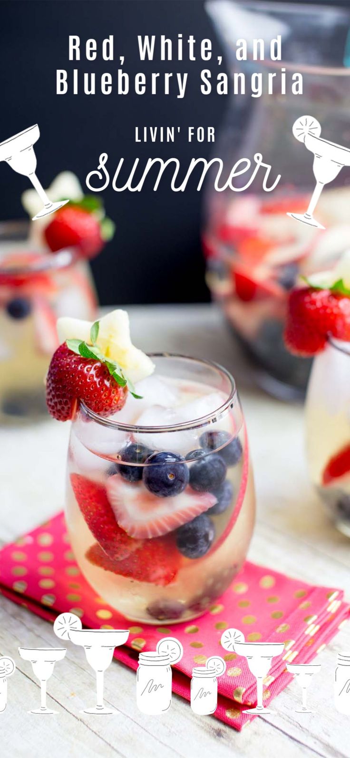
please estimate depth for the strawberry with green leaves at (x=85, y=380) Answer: roughly 521 mm
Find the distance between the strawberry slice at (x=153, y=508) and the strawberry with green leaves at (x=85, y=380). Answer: roughly 62 mm
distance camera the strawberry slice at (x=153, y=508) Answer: roughly 511 mm
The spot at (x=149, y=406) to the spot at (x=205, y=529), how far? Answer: roughly 63 mm
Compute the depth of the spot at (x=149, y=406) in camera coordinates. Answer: roughly 546 mm
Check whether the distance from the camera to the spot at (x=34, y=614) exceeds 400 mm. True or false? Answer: true
